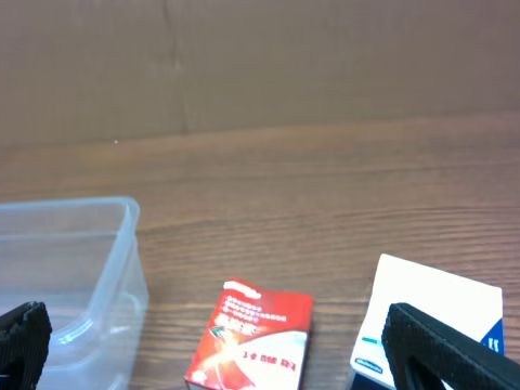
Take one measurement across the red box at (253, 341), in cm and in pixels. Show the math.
True size ~ 6.8 cm
Opposite edges: (205, 332), (305, 352)
Apparent size = sqrt((305 - 205)**2 + (352 - 332)**2) = 102 px
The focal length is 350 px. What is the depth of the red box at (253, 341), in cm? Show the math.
Distance = focal length * true size / apparent size = 350 * 6.8 / 102 = 23.3 cm
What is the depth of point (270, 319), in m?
0.254
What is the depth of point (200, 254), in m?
0.364
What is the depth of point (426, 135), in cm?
51.6
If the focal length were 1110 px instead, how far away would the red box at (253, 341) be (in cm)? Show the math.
Distance = focal length * true size / apparent size = 1110 * 6.8 / 102 = 74.0 cm
